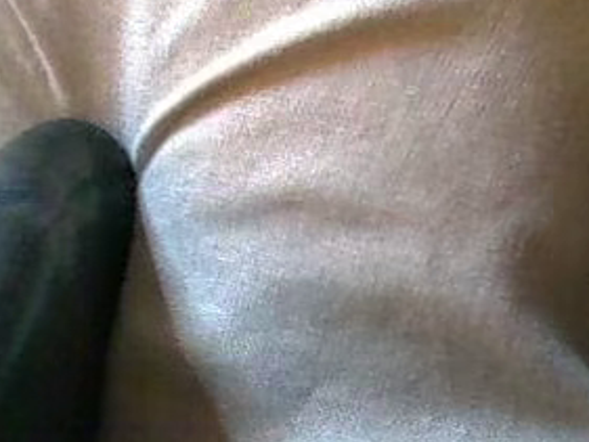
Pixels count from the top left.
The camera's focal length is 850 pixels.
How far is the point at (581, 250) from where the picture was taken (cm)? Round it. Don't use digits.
eight centimetres
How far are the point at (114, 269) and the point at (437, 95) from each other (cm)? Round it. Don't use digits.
three centimetres
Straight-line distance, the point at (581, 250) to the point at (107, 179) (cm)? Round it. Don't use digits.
four centimetres
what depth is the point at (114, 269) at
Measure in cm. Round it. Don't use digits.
eight centimetres
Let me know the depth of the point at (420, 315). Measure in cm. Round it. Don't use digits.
seven centimetres
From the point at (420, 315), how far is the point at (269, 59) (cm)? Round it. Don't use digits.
three centimetres
